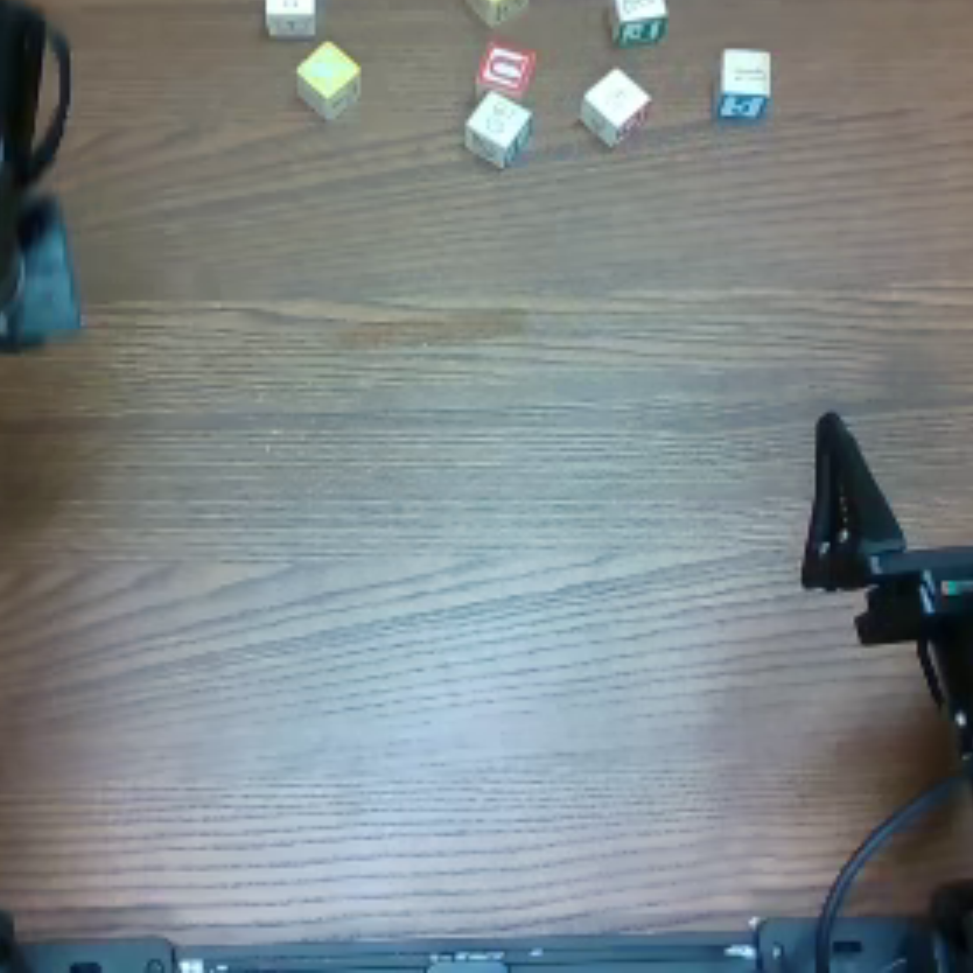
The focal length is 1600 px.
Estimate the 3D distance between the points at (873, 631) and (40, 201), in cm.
42.4
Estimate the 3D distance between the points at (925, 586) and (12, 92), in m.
0.43
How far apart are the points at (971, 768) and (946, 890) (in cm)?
7.5
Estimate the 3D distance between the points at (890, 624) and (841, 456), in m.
0.08
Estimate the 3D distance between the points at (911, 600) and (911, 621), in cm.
2.2
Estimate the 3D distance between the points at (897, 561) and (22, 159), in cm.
40.5
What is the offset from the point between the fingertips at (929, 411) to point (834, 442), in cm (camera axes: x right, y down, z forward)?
-5.0, 1.4, -1.9
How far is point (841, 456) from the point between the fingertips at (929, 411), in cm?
6.0
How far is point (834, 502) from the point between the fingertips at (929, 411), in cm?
6.5
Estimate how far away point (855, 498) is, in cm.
69.9
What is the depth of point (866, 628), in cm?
72.0
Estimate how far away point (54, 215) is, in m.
0.73
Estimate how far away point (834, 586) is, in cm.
70.3
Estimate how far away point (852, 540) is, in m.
0.68
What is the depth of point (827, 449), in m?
0.74
